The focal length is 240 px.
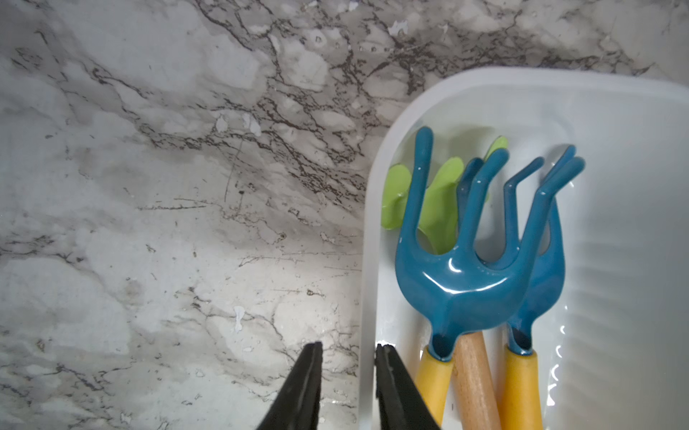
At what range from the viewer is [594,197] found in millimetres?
154

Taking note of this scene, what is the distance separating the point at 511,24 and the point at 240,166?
7.41 inches

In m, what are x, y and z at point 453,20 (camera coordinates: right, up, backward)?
(0.065, 0.114, -0.148)

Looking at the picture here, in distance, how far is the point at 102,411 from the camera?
15.3cm

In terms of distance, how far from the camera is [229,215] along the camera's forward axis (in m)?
0.148

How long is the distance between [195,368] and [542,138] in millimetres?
257

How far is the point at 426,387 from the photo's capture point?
0.132 m

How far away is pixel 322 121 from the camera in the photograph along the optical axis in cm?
14.8

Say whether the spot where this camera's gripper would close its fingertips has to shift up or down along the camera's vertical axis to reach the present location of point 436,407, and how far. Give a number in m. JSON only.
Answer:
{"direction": "down", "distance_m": 0.046}

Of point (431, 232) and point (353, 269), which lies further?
point (353, 269)

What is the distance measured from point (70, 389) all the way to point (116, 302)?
0.061 meters

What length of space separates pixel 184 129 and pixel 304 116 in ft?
0.232

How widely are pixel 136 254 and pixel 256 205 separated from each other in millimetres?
78

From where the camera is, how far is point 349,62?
146 mm

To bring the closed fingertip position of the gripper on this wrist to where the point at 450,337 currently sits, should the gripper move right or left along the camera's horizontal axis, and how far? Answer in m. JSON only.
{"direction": "right", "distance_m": 0.054}

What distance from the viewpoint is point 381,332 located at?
0.159 meters

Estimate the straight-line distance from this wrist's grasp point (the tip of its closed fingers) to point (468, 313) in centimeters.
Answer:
6.8

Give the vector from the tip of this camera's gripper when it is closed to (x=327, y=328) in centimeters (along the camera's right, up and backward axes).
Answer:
(-1.3, -1.7, -6.3)

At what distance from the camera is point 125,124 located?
140 mm

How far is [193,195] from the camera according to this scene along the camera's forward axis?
0.146m

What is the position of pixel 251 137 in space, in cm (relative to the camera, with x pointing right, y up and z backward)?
(-5.8, 4.6, -14.5)

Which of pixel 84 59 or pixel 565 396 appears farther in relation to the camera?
pixel 565 396

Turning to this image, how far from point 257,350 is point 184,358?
46mm

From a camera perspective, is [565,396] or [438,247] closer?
[438,247]

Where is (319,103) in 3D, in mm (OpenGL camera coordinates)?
(-17, 66, -147)
